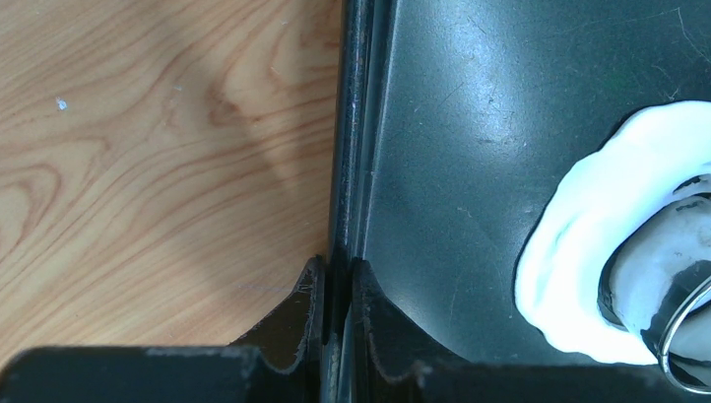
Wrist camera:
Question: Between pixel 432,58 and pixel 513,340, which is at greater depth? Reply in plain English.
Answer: Pixel 513,340 is further away.

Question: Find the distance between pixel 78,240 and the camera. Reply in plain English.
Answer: The depth is 13.3 centimeters.

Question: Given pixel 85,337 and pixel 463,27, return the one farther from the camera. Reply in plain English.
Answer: The more distant is pixel 85,337.

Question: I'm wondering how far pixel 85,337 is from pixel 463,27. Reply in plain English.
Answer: They're about 16.5 centimeters apart.

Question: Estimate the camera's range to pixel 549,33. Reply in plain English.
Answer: Around 12.6 centimeters.

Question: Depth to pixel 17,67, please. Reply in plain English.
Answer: About 11.0 centimeters from the camera.

